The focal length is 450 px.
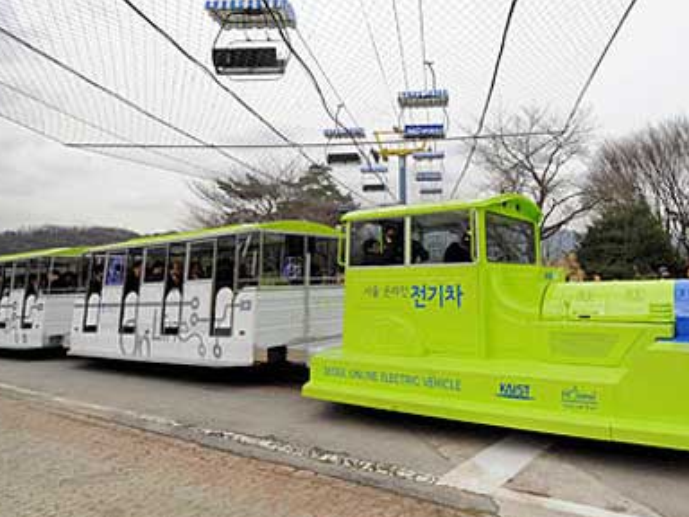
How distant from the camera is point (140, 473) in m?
3.75

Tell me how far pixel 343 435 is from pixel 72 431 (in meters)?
2.94

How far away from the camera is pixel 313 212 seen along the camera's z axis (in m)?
25.9

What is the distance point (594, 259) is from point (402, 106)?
15925 millimetres

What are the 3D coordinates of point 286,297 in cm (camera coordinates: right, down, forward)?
(-88, 61, 724)

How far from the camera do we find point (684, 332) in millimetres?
3468

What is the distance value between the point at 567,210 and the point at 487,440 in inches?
937

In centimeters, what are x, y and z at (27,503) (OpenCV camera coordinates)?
(-213, 166, 328)

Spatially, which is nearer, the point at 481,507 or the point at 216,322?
the point at 481,507

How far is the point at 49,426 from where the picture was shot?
5349 mm

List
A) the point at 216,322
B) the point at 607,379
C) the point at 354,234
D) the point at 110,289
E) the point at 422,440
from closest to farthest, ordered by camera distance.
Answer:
the point at 607,379 < the point at 422,440 < the point at 354,234 < the point at 216,322 < the point at 110,289

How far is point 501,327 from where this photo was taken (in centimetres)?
425

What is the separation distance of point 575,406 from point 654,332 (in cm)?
91

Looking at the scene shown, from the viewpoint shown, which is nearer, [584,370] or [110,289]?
[584,370]

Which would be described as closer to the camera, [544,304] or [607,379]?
[607,379]

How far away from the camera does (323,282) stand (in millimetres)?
7977

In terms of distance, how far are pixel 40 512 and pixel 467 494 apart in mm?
2798

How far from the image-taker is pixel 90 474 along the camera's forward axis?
3.76 metres

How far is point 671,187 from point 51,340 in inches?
1241

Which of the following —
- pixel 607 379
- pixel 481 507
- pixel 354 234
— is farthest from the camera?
pixel 354 234

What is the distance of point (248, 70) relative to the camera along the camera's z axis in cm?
784

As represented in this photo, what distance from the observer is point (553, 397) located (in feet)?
11.7

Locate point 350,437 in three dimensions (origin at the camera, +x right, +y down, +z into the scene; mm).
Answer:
(85, 1735, 4391)
